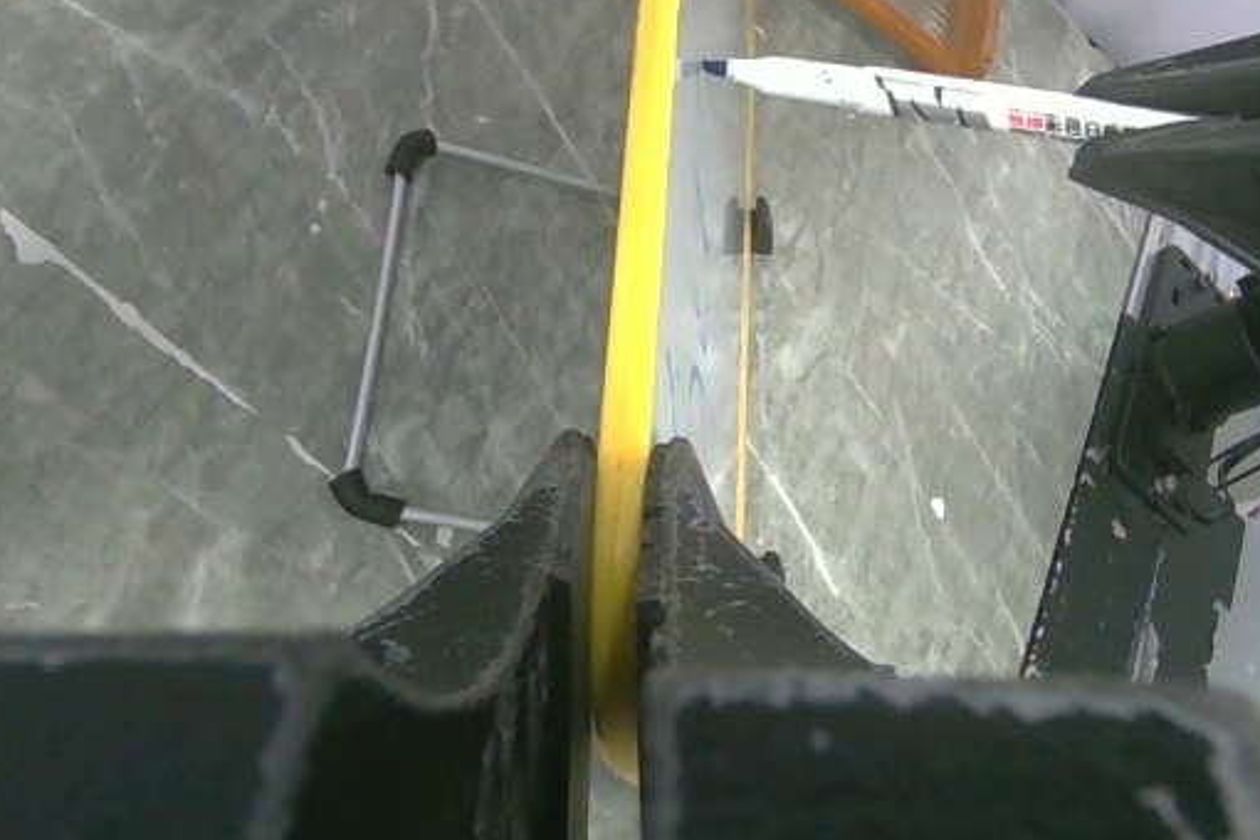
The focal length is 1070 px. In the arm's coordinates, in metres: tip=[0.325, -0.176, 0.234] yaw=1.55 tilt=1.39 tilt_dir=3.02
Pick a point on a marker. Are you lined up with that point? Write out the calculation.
Marker: pixel (863, 90)
Where the gripper would land if it went straight down: (278, 683)
Gap right in the image ~ 0.055 m
Gap up in the image ~ 0.094 m
Image right, in the arm's axes = (cos(yaw), sin(yaw)) = (cos(1.55), sin(1.55)) = (0.021, 1.000)
Image up, in the arm's axes = (-sin(yaw), cos(yaw)) = (-1.000, 0.021)
Move = gap right * image right + gap up * image up = 0.055 * (0.021, 1.000) + 0.094 * (-1.000, 0.021) = (-0.093, 0.057) m
New position = tip + move = (0.325, -0.176) + (-0.093, 0.057) = (0.232, -0.119) m
Length of the move = sqrt((-0.093)**2 + 0.057**2) = 0.109 m
Lined up (within 0.02 m)? 0.109 >= 0.02, so no
